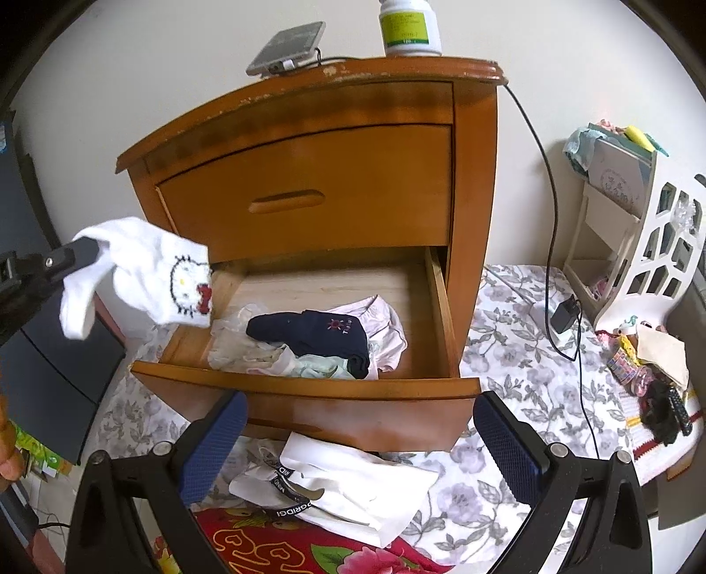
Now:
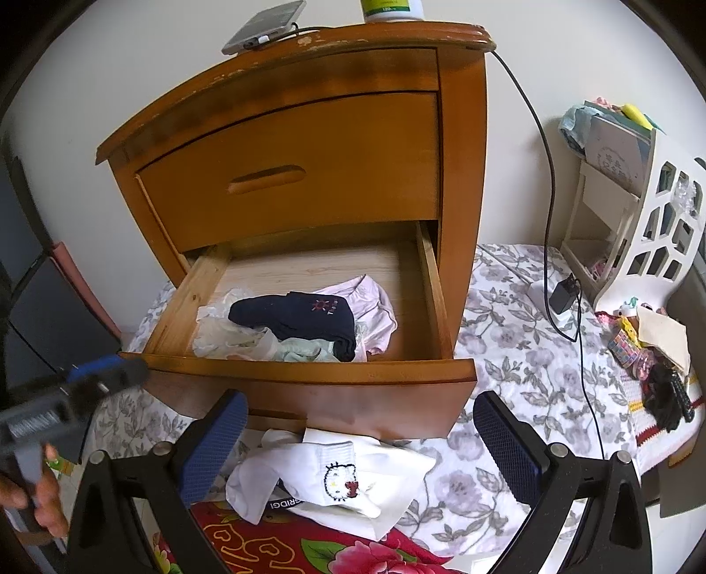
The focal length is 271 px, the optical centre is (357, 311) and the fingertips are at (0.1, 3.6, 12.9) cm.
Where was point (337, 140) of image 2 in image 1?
[357, 168]
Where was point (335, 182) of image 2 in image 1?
[353, 208]
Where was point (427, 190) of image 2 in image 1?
[439, 218]
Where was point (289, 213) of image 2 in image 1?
[308, 236]
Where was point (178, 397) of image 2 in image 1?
[188, 406]
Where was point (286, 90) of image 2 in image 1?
[310, 117]
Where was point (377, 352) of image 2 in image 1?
[388, 369]
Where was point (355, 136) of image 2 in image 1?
[373, 165]
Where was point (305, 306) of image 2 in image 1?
[320, 324]
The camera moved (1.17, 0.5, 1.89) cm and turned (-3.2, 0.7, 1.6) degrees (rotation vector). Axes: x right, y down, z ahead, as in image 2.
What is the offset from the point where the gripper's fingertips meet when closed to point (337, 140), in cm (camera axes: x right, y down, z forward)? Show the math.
Match in image 1: (357, 168)
Lens distortion: too large to triangulate
Depth ~ 23.1 cm
Right of the camera ~ -2.0 cm
Down from the camera ~ -17.0 cm
Offset = (right, down, depth) - fingertips = (-2.0, -17.0, 23.1) - (0.1, 3.6, 12.9) = (-2.1, -20.6, 10.2) cm
Between the fingers? no
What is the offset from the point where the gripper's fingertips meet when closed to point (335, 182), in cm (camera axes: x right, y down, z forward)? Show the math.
Match in image 1: (353, 208)
Lens distortion: too large to triangulate
Depth ~ 26.8 cm
Right of the camera ~ -2.4 cm
Down from the camera ~ -13.8 cm
Offset = (right, down, depth) - fingertips = (-2.4, -13.8, 26.8) - (0.1, 3.6, 12.9) = (-2.5, -17.4, 13.9) cm
Between the fingers? no
